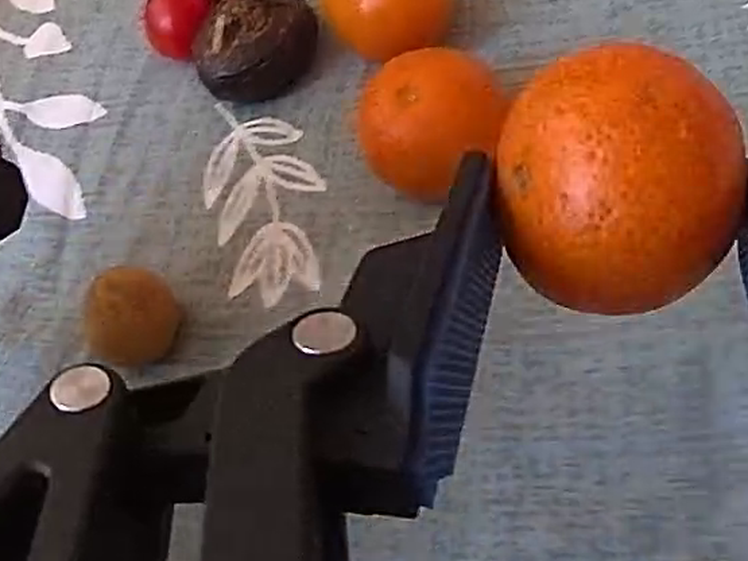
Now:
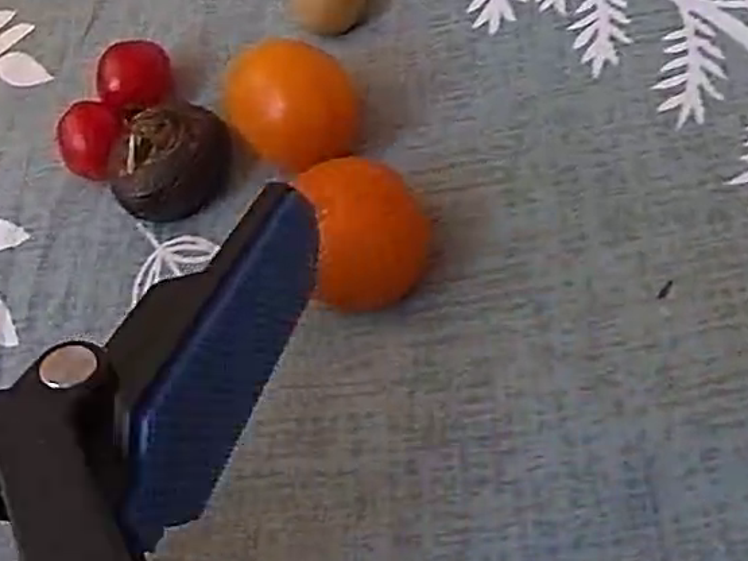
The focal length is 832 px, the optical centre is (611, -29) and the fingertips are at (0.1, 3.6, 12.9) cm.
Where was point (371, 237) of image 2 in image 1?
[453, 128]
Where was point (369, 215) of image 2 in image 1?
[454, 106]
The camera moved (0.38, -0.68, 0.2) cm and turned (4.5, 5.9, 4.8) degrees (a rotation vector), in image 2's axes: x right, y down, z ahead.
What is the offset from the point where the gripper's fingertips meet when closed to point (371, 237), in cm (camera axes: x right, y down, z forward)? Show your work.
Same point in image 1: (453, 128)
Lens distortion: too large to triangulate
Depth: about 18.0 cm
Right of the camera: about -5.5 cm
Down from the camera: about 6.2 cm
Offset = (right, down, depth) - fingertips = (-5.5, 6.2, 18.0) - (0.1, 3.6, 12.9) = (-5.6, 2.6, 5.1) cm
Would closing now pinch that exact spot? no
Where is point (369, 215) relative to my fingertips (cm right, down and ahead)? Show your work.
Same point in image 1: (454, 106)
Lens distortion: too large to triangulate
Depth: about 18.2 cm
Right of the camera: about -5.6 cm
Down from the camera: about 5.7 cm
Offset = (right, down, depth) - fingertips = (-5.6, 5.7, 18.2) - (0.1, 3.6, 12.9) = (-5.7, 2.1, 5.3) cm
Would closing now pinch that exact spot? no
